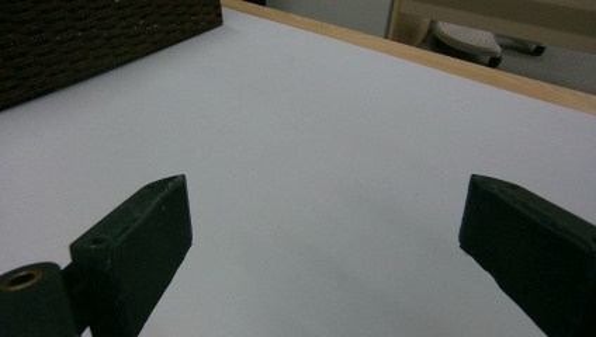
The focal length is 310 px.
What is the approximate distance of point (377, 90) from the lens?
0.365 m

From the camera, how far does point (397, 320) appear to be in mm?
181

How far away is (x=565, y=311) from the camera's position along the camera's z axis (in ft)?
0.217

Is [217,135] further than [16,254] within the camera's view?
Yes

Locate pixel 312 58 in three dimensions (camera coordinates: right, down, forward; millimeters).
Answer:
(21, -155, 429)

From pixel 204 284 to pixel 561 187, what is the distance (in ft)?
0.961

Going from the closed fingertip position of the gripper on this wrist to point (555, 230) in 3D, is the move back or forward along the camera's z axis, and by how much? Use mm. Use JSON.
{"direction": "back", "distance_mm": 45}

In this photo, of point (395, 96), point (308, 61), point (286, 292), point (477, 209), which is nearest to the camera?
point (477, 209)

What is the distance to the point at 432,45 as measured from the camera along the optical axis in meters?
1.816

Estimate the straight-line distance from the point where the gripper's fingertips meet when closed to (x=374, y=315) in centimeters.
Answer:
11.5

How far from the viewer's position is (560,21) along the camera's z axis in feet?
3.494

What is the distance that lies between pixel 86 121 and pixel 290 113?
221 mm

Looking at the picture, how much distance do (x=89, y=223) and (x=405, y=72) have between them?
38.1cm

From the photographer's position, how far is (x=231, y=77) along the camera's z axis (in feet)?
1.283

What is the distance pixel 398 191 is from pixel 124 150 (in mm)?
256

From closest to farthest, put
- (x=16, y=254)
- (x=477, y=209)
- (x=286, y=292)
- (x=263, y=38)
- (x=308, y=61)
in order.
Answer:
(x=477, y=209) < (x=286, y=292) < (x=16, y=254) < (x=308, y=61) < (x=263, y=38)

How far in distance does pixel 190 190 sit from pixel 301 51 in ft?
0.928

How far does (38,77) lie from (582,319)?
0.477 meters

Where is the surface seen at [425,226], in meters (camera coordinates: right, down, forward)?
(0.096, 0.044, 0.228)

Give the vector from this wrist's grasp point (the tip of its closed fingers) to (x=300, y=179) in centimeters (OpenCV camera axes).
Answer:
(-0.7, 0.3, 15.1)

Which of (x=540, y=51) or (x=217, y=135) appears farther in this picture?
(x=540, y=51)

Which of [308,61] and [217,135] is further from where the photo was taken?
[308,61]

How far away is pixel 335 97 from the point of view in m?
0.356

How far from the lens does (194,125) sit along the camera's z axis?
320 millimetres

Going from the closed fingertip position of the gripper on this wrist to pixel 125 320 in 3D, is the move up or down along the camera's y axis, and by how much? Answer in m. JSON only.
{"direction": "down", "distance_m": 0.025}

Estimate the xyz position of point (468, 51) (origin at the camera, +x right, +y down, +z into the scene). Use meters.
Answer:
(0.918, -0.628, 1.626)

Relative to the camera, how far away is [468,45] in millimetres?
1615
